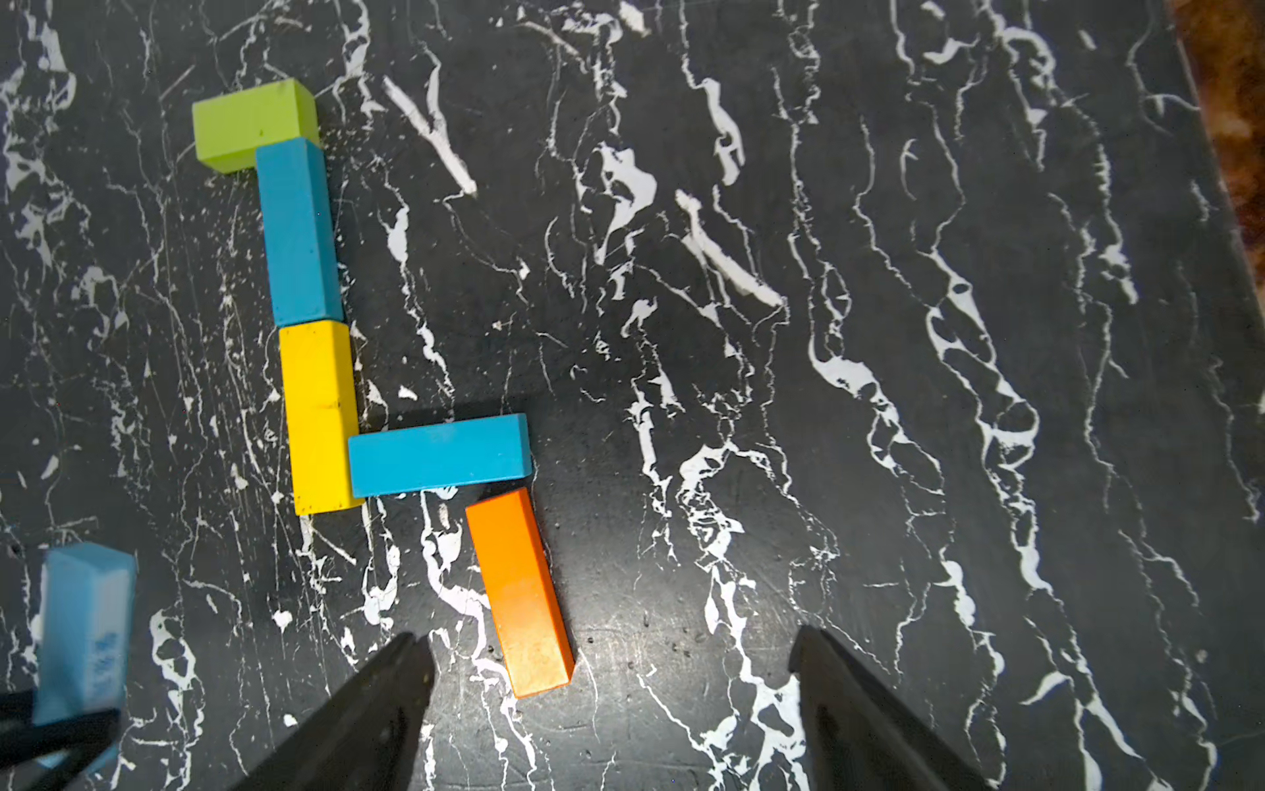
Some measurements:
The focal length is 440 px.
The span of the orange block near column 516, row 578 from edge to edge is 0.031 m.
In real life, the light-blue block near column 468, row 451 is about 0.092 m long.
